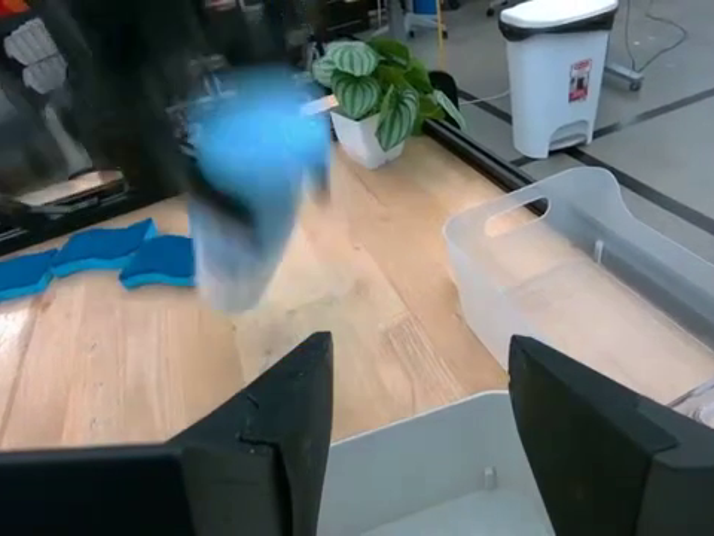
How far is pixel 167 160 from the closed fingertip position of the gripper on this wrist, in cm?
14.8

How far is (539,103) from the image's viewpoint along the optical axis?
198.0 cm

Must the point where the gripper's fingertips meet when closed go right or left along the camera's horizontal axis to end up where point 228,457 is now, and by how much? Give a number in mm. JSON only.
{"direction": "left", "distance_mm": 28}

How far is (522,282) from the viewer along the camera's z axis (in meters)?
0.39

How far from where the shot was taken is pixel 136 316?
0.47 meters

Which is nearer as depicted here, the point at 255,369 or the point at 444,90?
the point at 255,369

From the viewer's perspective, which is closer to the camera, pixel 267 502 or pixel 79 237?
pixel 267 502

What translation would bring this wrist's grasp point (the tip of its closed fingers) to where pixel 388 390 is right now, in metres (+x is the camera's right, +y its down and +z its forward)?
(0.007, 0.067, 0.231)

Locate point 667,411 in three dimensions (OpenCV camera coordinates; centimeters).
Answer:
(4.5, 2.1, 6.7)

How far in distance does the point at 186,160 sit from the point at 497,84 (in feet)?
9.98

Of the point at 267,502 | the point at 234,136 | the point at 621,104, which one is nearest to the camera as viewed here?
the point at 267,502

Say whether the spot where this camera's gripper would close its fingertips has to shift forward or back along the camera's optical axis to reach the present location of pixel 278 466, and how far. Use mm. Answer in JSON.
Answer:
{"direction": "back", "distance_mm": 46}

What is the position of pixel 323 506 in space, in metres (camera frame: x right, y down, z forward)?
(-0.017, 0.119, 0.239)

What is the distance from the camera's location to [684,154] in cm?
194.5

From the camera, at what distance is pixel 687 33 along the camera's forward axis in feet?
9.71

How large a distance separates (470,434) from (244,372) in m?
0.20

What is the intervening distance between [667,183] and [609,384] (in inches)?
83.78

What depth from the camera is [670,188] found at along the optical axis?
5.872 ft

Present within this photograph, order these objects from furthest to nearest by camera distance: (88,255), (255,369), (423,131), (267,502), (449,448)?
(423,131) → (88,255) → (255,369) → (449,448) → (267,502)

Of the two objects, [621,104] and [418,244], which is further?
[621,104]

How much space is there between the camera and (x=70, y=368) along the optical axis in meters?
0.43

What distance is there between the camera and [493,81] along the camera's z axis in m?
2.95

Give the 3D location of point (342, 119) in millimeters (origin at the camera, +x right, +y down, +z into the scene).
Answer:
(-16, -173, 566)

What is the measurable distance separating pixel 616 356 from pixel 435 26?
3845 millimetres

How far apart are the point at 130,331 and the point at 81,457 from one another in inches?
18.19

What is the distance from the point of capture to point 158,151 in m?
0.20

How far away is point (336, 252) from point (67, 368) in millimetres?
261
